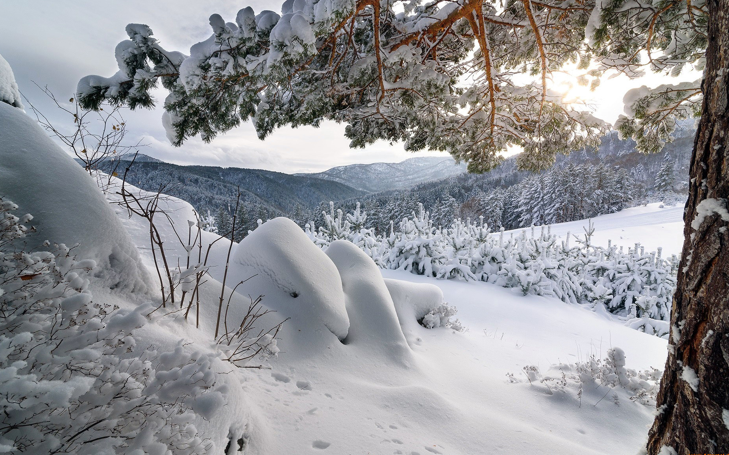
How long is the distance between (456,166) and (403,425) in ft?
13.2

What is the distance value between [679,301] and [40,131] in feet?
12.5

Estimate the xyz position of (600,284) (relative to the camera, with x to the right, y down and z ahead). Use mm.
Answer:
(6028, 1455, 7282)

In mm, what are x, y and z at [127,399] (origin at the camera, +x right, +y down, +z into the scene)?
(-838, 612, 1036)

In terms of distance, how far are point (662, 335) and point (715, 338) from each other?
6584mm

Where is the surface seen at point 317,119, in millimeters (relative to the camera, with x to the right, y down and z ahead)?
(-721, -1653, 4426)

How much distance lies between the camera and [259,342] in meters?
2.47

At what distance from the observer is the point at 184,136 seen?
3223 mm

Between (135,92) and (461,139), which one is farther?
(461,139)

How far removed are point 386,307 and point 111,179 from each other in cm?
393

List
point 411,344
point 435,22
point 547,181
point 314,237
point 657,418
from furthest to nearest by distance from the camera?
point 547,181, point 314,237, point 411,344, point 435,22, point 657,418

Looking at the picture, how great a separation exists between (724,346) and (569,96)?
3.35m

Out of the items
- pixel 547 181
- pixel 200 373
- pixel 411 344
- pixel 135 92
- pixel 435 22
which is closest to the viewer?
pixel 200 373

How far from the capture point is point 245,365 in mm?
2288

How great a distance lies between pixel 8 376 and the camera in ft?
2.48

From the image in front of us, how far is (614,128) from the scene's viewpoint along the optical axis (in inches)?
131

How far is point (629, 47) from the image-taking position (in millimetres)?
2802

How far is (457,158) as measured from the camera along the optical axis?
4.80 m

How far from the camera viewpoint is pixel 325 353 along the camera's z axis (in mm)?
2754

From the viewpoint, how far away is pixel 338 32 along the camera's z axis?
3108mm

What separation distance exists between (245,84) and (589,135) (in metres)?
4.44

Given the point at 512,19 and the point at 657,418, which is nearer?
the point at 657,418
